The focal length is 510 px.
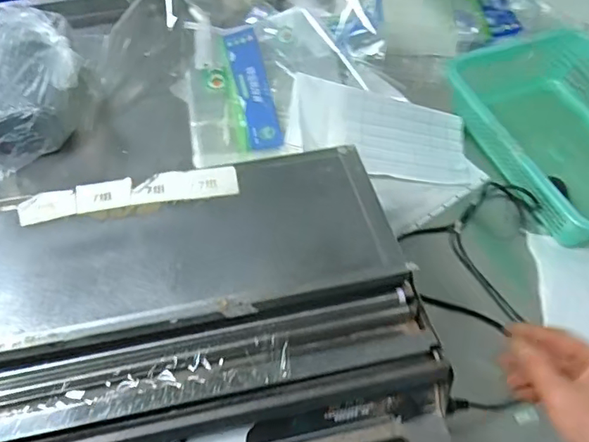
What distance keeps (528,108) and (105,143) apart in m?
0.747

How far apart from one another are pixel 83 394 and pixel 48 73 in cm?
54.0

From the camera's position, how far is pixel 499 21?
104.8cm

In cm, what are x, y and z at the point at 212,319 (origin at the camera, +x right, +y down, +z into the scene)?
(-7.5, 9.0, 46.7)

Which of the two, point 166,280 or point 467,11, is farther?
point 467,11

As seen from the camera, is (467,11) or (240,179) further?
(467,11)

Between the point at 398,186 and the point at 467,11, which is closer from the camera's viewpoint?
the point at 398,186

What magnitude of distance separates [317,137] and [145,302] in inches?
15.79

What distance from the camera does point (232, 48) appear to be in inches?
35.51

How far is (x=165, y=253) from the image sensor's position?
0.505m

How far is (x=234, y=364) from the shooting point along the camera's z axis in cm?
45.5

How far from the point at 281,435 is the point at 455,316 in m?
0.343

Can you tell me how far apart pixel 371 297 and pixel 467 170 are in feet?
1.386

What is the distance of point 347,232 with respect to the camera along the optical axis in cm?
53.7

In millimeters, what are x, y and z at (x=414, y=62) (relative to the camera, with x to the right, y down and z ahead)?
(223, -296, 977)

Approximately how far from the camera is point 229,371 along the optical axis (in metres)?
0.450

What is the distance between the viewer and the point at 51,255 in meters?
0.494

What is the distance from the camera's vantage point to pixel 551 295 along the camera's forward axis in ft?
2.358

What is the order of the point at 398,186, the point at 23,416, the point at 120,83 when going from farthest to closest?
1. the point at 120,83
2. the point at 398,186
3. the point at 23,416

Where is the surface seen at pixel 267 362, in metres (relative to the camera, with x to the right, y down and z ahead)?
(-0.024, 0.126, 0.455)

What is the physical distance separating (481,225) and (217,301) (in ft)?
1.734

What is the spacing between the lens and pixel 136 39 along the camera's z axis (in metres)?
0.949

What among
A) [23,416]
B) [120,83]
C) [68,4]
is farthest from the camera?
[68,4]
